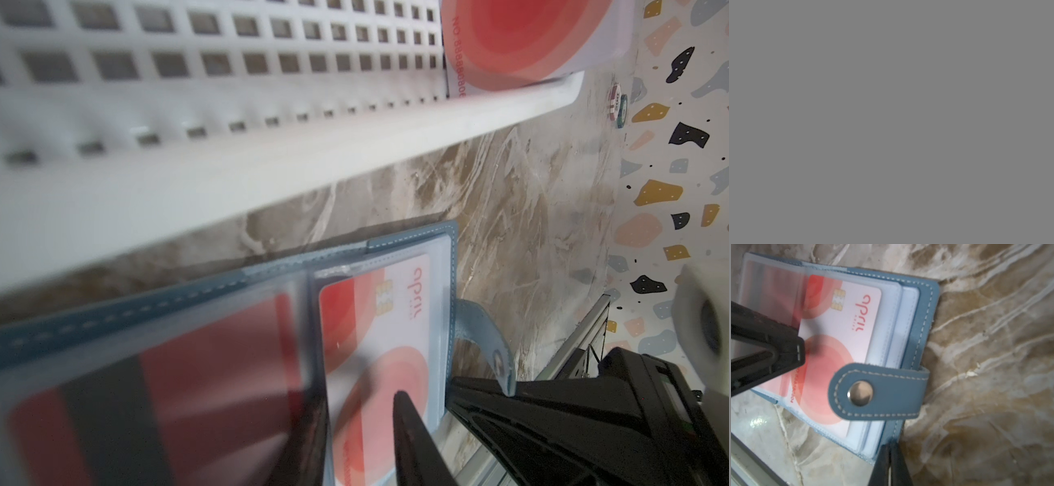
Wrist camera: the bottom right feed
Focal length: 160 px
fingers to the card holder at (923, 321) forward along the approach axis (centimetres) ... 2.0
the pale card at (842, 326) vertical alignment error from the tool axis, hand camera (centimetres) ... up 6.1
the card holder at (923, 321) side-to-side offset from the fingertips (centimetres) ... right 1.8
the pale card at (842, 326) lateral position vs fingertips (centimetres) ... left 2.6
